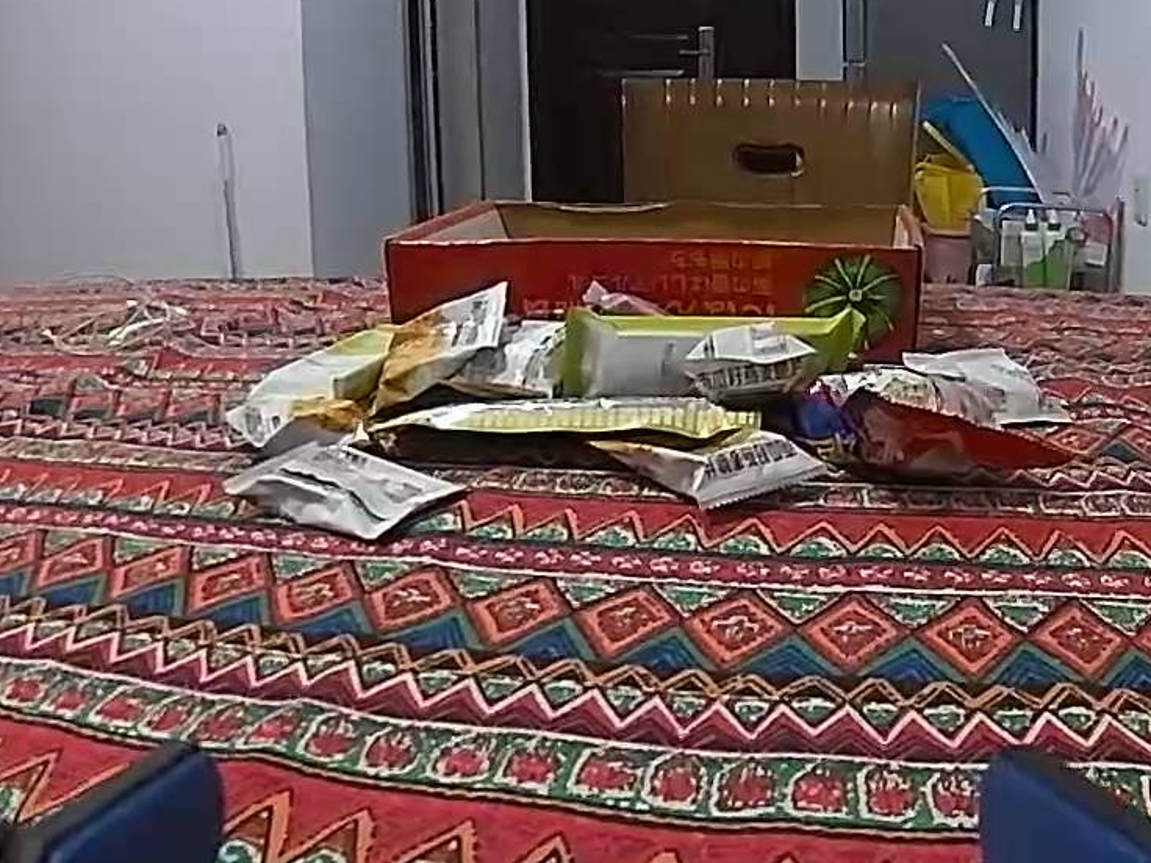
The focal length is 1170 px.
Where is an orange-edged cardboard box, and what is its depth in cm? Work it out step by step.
Pixel: (684, 258)
Edges: (386, 271), (921, 283)
Span in the image = sqrt((921 - 386)**2 + (283 - 271)**2) = 535 px
Physical span ~ 32.1 cm
Distance = focal length * physical span / span in the image = 1170 * 32.1 / 535 = 70.2 cm
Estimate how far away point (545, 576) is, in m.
0.398
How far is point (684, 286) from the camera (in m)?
0.668
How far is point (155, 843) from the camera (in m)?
0.106
